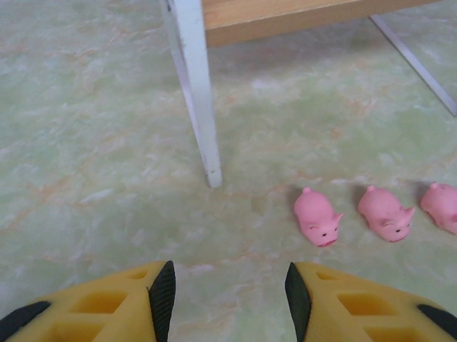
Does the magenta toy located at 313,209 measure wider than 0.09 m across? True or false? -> False
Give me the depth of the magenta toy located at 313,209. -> Looks like 23.3 cm.
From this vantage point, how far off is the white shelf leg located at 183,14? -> It's about 12.1 cm away.
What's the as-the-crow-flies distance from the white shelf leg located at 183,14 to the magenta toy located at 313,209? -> Straight line: 17.5 cm.
